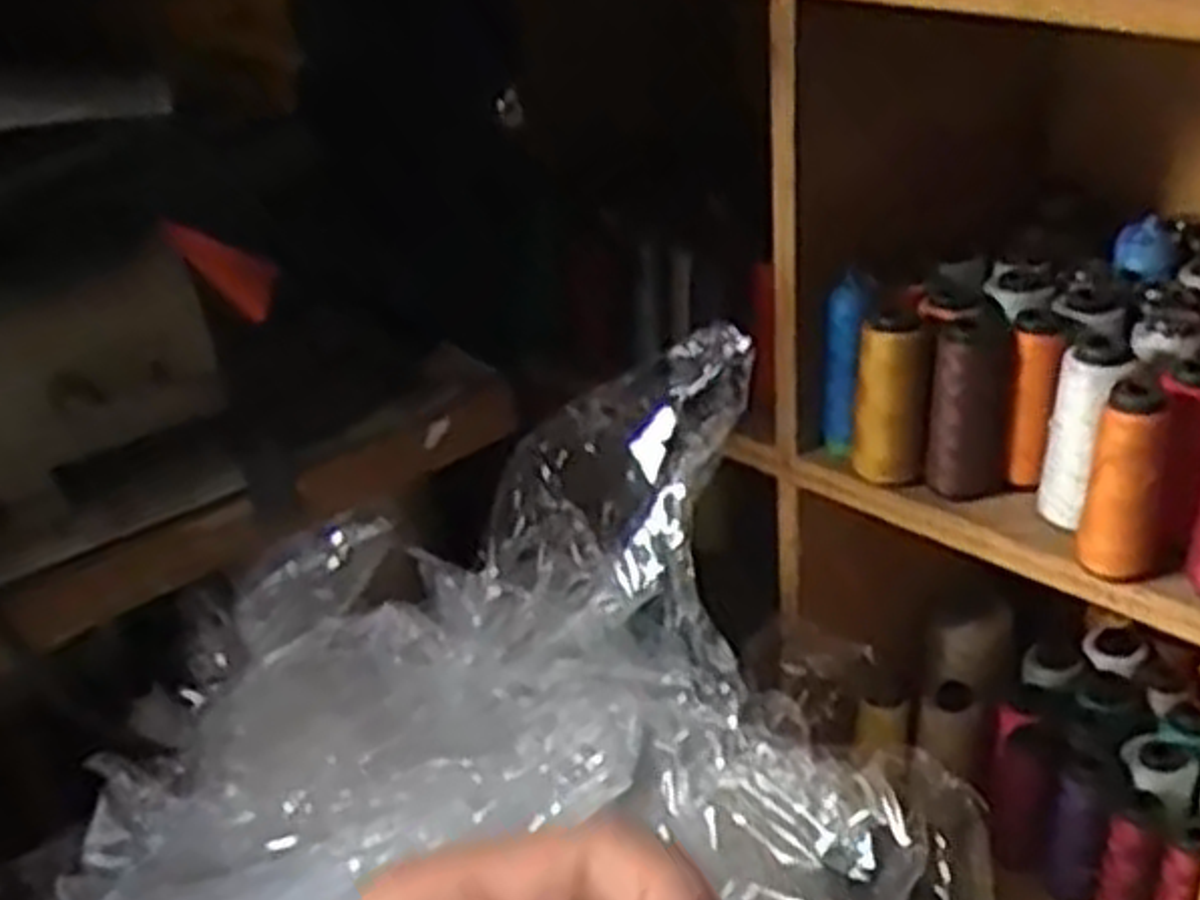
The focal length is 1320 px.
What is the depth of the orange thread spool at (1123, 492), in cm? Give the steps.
Edge pixels: (1132, 374), (1113, 584)
True span ≈ 11.9 cm
Span in the image = √((1132 - 1113)² + (584 - 374)²) = 211 px
Distance = focal length · true span / span in the image = 1320 · 11.9 / 211 = 74.4 cm
